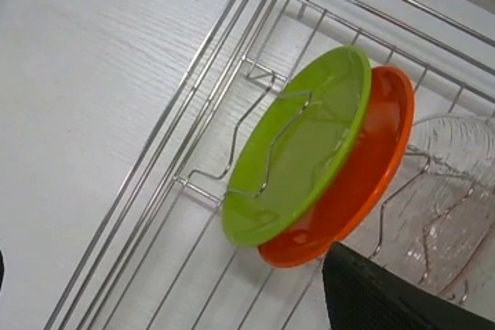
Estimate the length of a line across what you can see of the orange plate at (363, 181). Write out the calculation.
Real span ≈ 12.7 cm
Opposite edges: (292, 266), (408, 83)
Span in pixels = √((408 − 292)² + (266 − 83)²) = 217 px
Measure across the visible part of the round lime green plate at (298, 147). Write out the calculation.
Real span ≈ 14.3 cm
Opposite edges: (230, 239), (364, 55)
Span in pixels = √((364 − 230)² + (239 − 55)²) = 228 px
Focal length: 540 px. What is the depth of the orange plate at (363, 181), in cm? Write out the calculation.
Distance from the camera = focal length × real span / span in pixels = 540 × 12.7 / 217 = 31.6 cm
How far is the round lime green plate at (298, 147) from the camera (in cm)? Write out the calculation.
Distance from the camera = focal length × real span / span in pixels = 540 × 14.3 / 228 = 33.9 cm
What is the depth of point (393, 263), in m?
0.357
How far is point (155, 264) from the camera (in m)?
0.445
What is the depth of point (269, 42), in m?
0.444
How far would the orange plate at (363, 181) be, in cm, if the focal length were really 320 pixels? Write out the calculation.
Distance from the camera = focal length × real span / span in pixels = 320 × 12.7 / 217 = 18.7 cm
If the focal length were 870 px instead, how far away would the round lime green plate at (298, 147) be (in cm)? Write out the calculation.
Distance from the camera = focal length × real span / span in pixels = 870 × 14.3 / 228 = 54.6 cm
